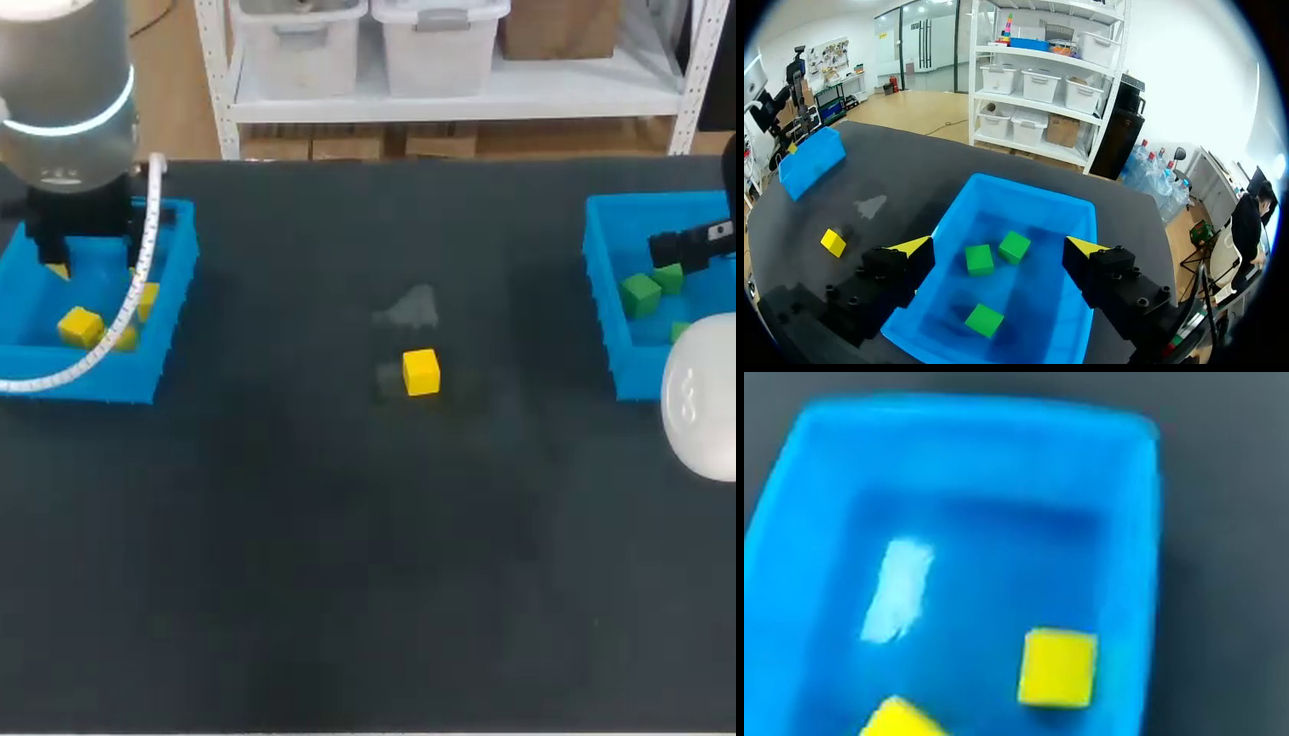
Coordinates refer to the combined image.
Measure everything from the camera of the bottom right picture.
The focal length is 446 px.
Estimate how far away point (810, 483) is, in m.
0.212
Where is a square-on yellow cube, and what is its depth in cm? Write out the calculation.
Pixel: (1059, 667)
Opposite edges: (1054, 707), (1061, 631)
Apparent span = sqrt((1061 - 1054)**2 + (707 - 631)**2) = 76 px
Physical span ~ 3.4 cm
Depth = focal length * physical span / apparent span = 446 * 3.4 / 76 = 20.0 cm
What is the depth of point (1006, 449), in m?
0.202
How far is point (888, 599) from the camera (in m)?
0.236
